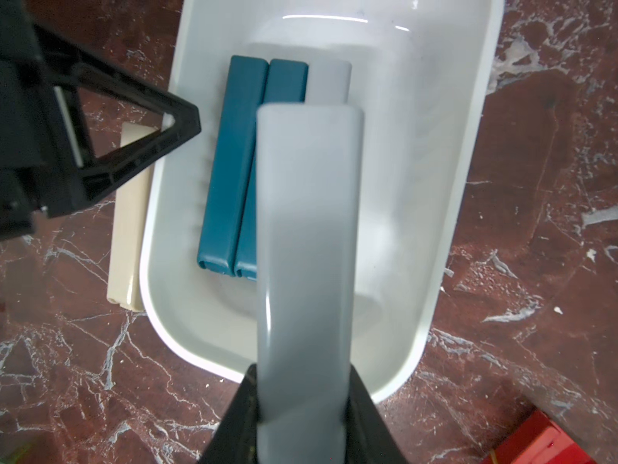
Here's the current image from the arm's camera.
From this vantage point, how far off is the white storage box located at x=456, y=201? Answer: 0.130 m.
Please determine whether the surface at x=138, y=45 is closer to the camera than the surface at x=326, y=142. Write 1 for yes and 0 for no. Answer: 0
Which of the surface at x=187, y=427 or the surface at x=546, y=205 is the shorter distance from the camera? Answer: The surface at x=546, y=205.
